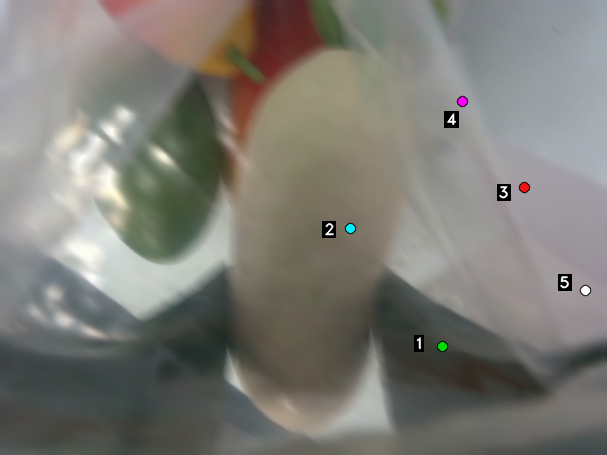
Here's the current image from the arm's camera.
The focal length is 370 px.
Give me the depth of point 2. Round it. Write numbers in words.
Four inches.

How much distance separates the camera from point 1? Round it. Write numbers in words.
Three inches.

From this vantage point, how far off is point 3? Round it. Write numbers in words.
Seven inches.

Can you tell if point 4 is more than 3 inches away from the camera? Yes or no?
Yes.

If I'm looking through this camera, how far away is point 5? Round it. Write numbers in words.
Eight inches.

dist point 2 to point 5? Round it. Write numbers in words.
Seven inches.

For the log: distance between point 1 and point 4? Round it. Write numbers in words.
Five inches.

